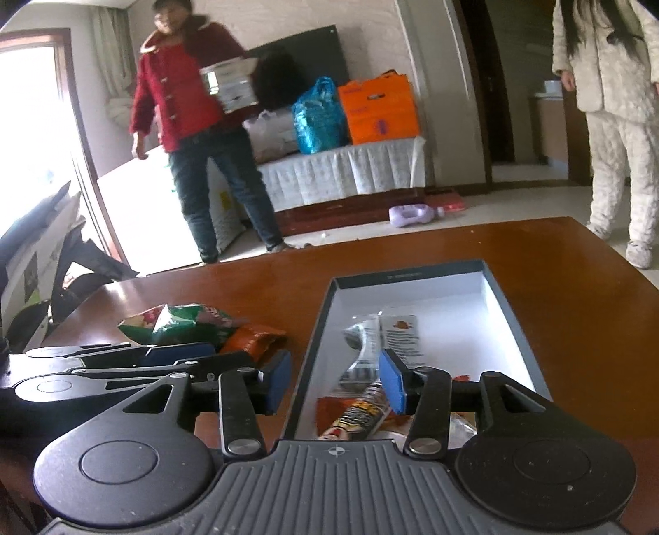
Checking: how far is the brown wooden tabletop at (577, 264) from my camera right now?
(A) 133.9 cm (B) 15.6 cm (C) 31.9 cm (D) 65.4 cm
(C) 31.9 cm
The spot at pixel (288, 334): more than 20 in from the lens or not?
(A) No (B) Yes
(A) No
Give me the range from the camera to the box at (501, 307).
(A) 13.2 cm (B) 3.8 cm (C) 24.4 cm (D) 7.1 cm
(C) 24.4 cm
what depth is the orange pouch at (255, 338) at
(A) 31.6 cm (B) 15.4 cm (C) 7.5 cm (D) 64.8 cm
(A) 31.6 cm
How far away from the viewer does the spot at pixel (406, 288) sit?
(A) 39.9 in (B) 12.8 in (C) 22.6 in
(B) 12.8 in
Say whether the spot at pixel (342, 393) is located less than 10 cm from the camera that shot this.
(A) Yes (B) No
(B) No
